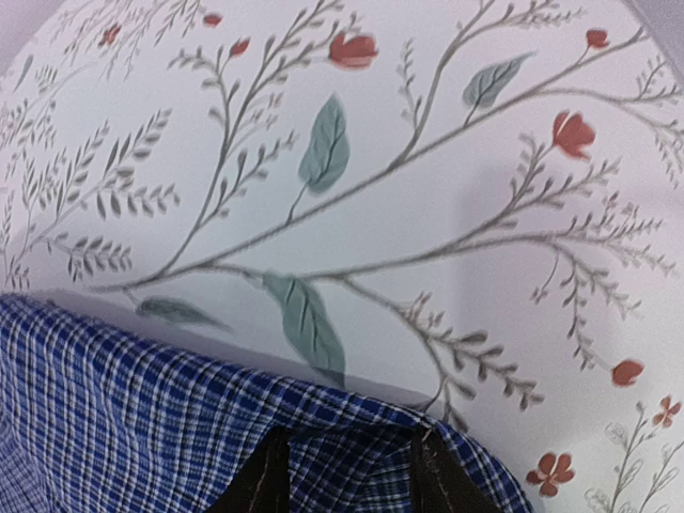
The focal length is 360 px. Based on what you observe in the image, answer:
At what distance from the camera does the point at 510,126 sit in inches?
3.74

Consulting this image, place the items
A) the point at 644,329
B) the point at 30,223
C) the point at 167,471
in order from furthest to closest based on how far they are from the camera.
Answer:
the point at 30,223 > the point at 167,471 > the point at 644,329

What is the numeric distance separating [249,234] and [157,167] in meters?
0.048

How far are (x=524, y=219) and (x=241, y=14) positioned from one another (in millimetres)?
124

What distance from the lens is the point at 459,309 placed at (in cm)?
9.7

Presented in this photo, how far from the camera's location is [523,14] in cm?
9.4

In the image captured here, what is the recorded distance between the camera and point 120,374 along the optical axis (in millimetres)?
106

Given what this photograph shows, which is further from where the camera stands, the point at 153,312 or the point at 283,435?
the point at 153,312

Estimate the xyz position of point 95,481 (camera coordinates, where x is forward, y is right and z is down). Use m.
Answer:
(0.118, -0.115, 0.105)

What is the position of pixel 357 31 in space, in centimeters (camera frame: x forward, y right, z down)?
(10.6, 0.4, -7.4)

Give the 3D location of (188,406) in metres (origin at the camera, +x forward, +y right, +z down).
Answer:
(0.105, -0.051, 0.050)

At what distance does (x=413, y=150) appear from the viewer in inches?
3.97

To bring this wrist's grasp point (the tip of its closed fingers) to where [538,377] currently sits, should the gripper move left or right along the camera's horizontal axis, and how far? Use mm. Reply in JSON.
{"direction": "right", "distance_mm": 55}

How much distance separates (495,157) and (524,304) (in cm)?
4.2

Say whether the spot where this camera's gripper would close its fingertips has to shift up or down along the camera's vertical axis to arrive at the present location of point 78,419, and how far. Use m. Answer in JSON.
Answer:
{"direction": "down", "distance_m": 0.019}

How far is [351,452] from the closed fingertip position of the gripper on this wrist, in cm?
0.9

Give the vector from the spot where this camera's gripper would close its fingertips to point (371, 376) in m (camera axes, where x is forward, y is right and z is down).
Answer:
(0.008, 0.007, -0.017)

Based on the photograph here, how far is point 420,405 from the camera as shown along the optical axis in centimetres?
9.8

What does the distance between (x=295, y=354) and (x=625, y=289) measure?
102 millimetres

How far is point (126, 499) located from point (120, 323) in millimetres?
82

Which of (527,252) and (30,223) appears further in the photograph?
(30,223)

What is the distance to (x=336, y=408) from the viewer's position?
9.3 centimetres

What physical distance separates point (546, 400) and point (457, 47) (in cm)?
11.1

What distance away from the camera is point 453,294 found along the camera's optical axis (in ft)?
0.319

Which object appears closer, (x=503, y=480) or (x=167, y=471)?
(x=503, y=480)

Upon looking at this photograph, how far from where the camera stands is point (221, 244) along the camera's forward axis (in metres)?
0.112

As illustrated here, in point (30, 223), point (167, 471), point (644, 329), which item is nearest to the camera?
point (644, 329)
